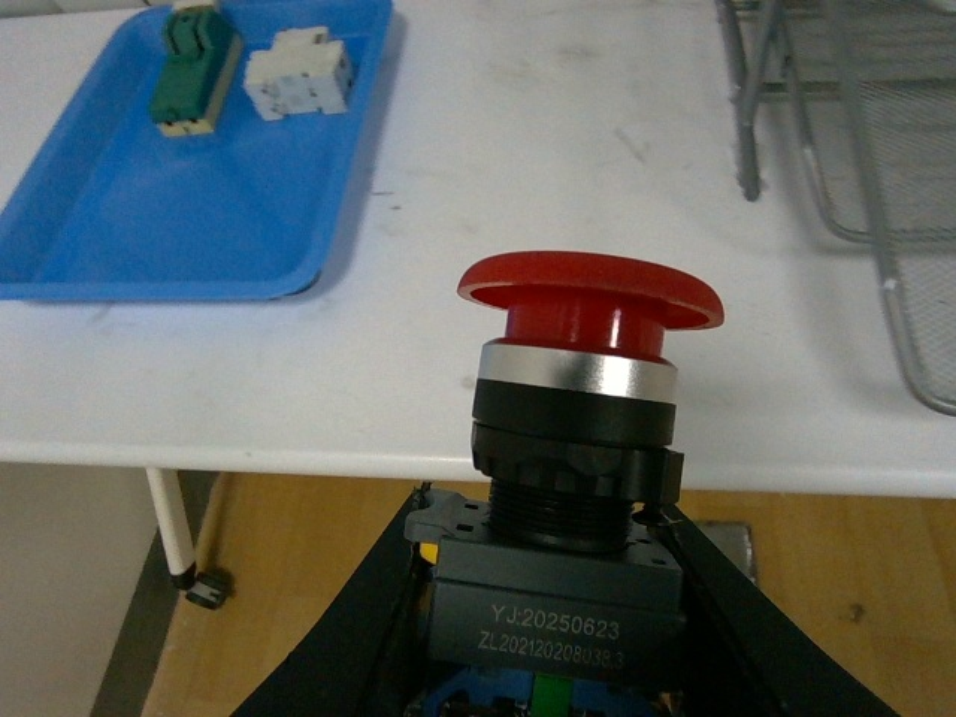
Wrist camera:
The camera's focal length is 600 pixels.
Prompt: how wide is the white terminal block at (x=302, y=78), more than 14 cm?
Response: nope

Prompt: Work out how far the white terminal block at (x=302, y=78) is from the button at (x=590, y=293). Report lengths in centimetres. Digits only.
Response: 48.4

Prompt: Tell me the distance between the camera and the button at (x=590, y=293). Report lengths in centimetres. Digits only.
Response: 7.8

